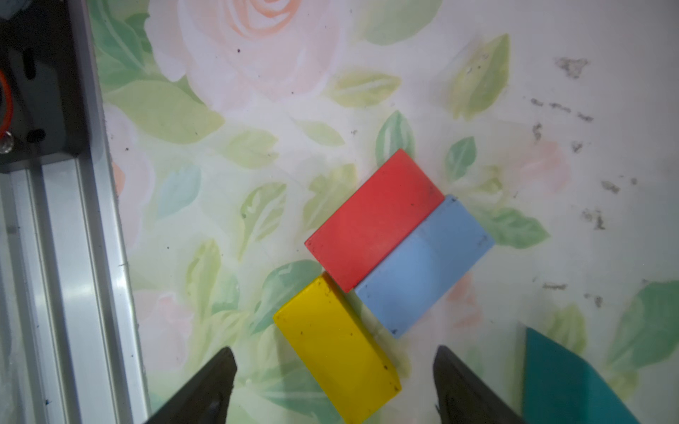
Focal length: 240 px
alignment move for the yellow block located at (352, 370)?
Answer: Right 0.8 centimetres; down 1.7 centimetres.
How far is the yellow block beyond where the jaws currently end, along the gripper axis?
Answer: 0.6 centimetres.
